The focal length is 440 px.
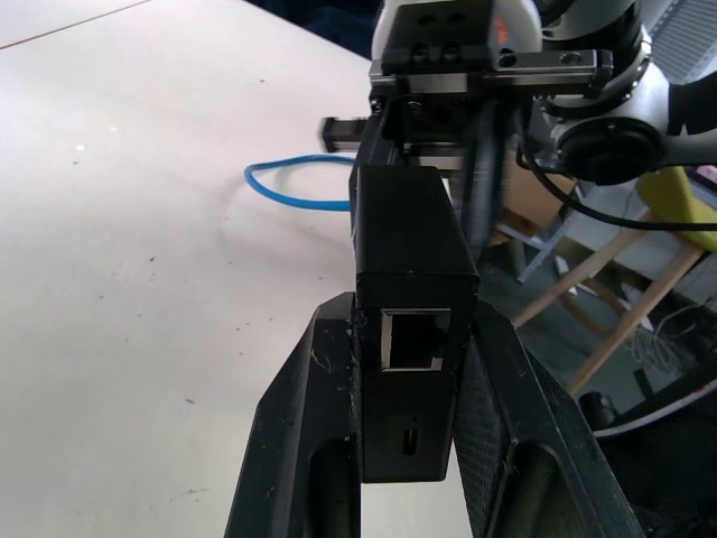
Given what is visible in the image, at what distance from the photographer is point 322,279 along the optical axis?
0.890 ft

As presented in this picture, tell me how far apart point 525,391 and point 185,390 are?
6.34 inches

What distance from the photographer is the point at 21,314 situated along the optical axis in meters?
0.185

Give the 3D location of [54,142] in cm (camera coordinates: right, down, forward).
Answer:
(-18.7, -7.9, 26.7)

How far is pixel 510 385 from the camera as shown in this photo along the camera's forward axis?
66 millimetres

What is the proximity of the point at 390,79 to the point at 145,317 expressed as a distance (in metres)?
0.154

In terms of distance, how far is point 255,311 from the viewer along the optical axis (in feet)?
0.766

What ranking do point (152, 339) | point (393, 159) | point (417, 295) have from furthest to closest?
point (152, 339), point (393, 159), point (417, 295)

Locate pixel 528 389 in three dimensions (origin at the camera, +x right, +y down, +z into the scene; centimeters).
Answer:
(2.5, 1.8, 6.6)

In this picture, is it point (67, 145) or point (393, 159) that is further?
point (67, 145)

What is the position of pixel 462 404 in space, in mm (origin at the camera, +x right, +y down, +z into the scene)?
(19, 25, 82)

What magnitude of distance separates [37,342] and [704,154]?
37.8cm

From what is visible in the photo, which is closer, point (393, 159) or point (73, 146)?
point (393, 159)

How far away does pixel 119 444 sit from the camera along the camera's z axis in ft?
0.535

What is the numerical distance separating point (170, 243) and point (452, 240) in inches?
8.02

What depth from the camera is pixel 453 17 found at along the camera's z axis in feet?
0.480

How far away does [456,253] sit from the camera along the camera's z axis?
0.077 meters

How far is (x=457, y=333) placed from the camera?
77mm

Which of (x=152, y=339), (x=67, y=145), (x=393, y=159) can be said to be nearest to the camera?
(x=393, y=159)

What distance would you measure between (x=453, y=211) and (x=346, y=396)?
45mm

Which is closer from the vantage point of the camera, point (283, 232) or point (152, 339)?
point (152, 339)

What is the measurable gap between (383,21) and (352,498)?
16.7cm

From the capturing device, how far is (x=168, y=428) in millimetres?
174
